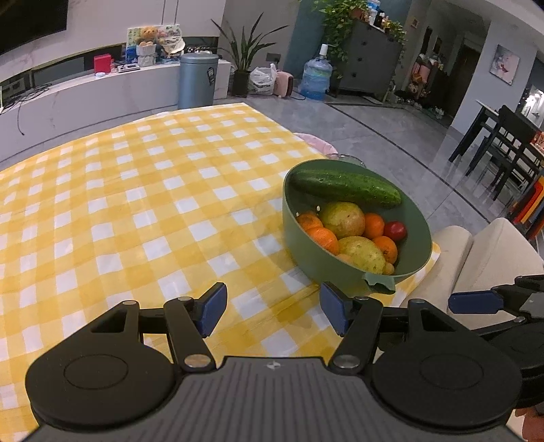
Please report how much more distance separates the camera from the yellow checked cloth located at (x=136, y=204) than from pixel (x=267, y=346).
(A) 19 cm (B) 28 cm (C) 9 cm (D) 13 cm
Answer: (C)
From this vantage point, how far off is the grey bin located at (x=198, y=80)?
(A) 234 cm (B) 718 cm (C) 410 cm (D) 134 cm
Answer: (D)
Compute the depth of pixel (x=294, y=49) in camera coordinates.
(A) 207 cm (B) 339 cm
Answer: (A)
